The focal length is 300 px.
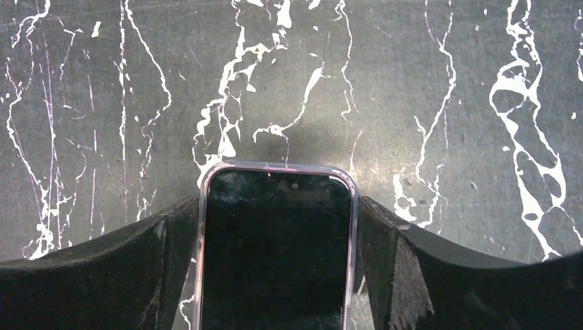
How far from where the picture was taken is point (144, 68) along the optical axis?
6.12 inches

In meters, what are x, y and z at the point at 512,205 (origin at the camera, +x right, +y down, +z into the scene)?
(0.115, 0.019, 0.154)

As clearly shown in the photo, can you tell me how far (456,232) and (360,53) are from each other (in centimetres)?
10.6

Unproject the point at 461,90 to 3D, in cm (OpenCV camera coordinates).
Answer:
(8.9, -4.1, 15.5)

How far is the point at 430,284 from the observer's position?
65 millimetres

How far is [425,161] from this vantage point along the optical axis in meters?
0.154

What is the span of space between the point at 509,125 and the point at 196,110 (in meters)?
0.163

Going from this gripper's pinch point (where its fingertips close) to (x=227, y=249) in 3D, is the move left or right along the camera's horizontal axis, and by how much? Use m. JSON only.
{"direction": "left", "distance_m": 0.023}

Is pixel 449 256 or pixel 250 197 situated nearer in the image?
pixel 449 256

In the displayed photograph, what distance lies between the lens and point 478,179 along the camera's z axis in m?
0.154

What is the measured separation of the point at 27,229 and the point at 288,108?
15.1 cm

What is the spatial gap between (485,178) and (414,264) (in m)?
0.109

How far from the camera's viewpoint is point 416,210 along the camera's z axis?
0.154 m

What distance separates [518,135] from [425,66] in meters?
0.061

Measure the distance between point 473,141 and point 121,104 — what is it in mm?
185

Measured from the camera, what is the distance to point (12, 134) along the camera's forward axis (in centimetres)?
15.5

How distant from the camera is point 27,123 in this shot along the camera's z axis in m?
0.155

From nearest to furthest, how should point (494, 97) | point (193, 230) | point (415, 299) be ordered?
point (415, 299)
point (193, 230)
point (494, 97)

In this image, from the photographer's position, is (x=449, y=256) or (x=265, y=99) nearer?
(x=449, y=256)

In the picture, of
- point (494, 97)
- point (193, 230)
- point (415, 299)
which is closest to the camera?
point (415, 299)

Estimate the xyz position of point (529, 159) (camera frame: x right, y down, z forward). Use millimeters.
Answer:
(124, -5, 154)

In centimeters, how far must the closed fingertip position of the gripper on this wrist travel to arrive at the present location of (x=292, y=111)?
4.8

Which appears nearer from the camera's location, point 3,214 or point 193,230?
point 193,230

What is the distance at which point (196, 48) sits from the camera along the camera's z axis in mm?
155

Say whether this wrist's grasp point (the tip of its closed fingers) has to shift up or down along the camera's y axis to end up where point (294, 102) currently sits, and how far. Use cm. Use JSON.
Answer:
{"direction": "up", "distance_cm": 5.1}

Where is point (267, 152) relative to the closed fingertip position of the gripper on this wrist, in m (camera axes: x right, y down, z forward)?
(-0.005, -0.026, 0.005)

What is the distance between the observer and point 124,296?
76mm
